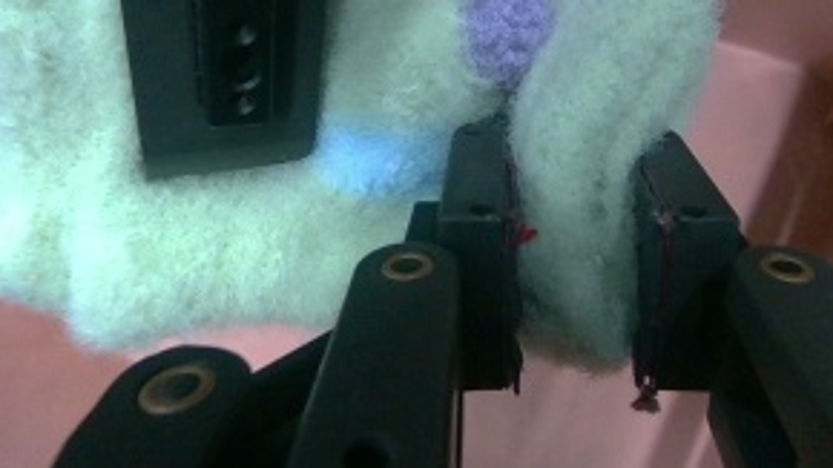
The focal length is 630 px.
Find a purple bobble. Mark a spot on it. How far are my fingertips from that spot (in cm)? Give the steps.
Where the fingertips would meet: pixel (555, 191), depth ≈ 11.4 cm
Purple bobble: pixel (509, 12), depth ≈ 9.3 cm
Ahead = object depth - fingertip depth = 9.3 - 11.4 = -2.1 cm
Right of the fingertips ≈ -0.9 cm
Down from the fingertips ≈ -2.8 cm
Distance = sqrt(ahead^2 + right^2 + down^2) = sqrt((-2.1)^2 + (-0.9)^2 + (-2.8)^2) = 3.6 cm
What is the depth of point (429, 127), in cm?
9.4
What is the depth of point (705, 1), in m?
0.090
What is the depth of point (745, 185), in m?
0.174
